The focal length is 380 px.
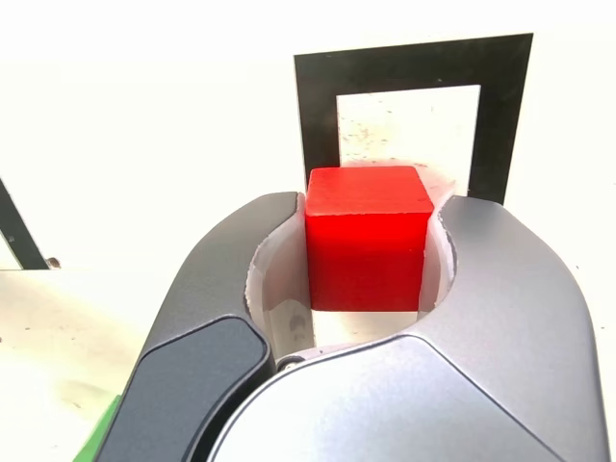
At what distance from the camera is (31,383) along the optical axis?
0.987ft

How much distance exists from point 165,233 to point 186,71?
9.0 centimetres

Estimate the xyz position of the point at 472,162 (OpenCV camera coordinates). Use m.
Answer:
(0.079, -0.033, 0.177)

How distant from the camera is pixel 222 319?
0.074 metres

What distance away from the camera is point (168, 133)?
0.186 meters

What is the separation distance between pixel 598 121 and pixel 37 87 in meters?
0.260

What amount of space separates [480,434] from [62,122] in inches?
8.58

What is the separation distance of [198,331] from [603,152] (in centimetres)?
19.1

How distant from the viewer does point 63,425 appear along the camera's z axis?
327mm

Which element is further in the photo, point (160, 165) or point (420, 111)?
point (160, 165)

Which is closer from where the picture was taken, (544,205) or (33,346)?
(544,205)

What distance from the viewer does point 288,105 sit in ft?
0.567

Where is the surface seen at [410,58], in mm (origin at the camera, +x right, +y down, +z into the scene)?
(45, -73, 158)

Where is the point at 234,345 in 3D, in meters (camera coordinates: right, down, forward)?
(-0.013, 0.021, 0.069)

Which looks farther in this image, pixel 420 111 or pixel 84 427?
pixel 84 427

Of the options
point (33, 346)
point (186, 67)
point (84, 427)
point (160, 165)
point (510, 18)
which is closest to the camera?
point (510, 18)

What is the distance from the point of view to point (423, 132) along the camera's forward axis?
17.3 cm

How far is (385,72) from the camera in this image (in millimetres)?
162

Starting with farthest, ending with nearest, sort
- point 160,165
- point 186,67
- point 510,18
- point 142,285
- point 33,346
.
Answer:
1. point 33,346
2. point 142,285
3. point 160,165
4. point 186,67
5. point 510,18

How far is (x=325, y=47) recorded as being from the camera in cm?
16.0

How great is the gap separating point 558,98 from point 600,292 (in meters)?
0.114

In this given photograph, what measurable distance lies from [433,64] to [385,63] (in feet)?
0.066

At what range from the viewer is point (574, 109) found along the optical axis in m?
0.161
